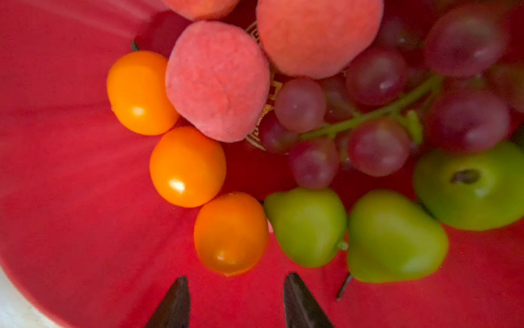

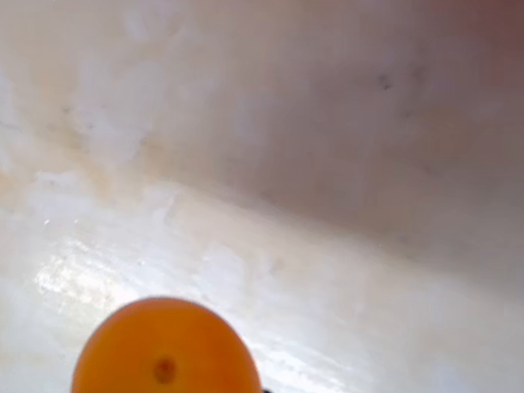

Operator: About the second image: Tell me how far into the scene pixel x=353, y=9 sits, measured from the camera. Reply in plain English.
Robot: 12.4 cm, roughly.
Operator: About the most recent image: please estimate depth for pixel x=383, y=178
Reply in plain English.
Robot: I'd say 13.4 cm.
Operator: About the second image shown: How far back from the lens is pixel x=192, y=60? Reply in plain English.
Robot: Close to 12.9 cm.
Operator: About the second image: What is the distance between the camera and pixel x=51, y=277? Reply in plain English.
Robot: It's roughly 14.9 cm from the lens.
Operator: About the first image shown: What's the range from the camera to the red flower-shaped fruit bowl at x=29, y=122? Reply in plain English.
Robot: That's 8.8 cm.
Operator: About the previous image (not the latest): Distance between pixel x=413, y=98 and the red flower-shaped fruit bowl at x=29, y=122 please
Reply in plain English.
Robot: Straight line: 14.4 cm.
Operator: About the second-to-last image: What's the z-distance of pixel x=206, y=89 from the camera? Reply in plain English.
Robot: Pixel x=206, y=89 sits about 7.6 cm away.
